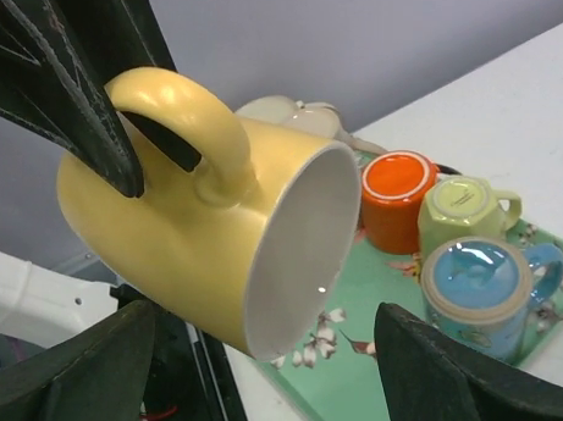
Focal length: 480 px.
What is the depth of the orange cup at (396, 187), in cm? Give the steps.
Physical size ≈ 11.1 cm
Edge pixels: (380, 249), (406, 151)
Apparent size = √((406 - 380)² + (249 - 151)²) = 101 px
Distance = focal length · physical size / apparent size = 480 · 11.1 / 101 = 52.8 cm
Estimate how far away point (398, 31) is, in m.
0.665
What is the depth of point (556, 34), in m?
0.674
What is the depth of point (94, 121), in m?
0.118
